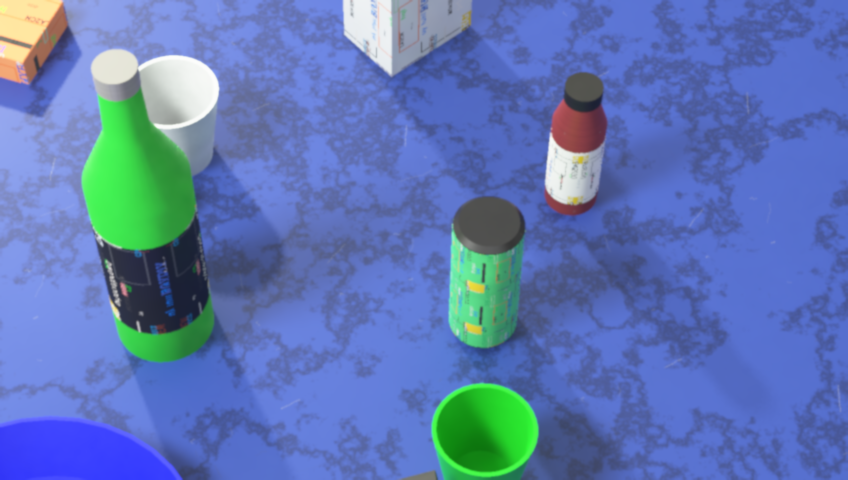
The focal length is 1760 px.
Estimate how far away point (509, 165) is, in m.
1.473
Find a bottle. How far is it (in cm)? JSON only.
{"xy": [576, 146], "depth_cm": 137.1}
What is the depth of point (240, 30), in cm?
156.0
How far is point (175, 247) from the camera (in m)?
1.249
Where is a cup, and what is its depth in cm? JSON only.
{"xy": [180, 102], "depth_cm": 146.8}
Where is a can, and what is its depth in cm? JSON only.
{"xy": [486, 270], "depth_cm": 127.7}
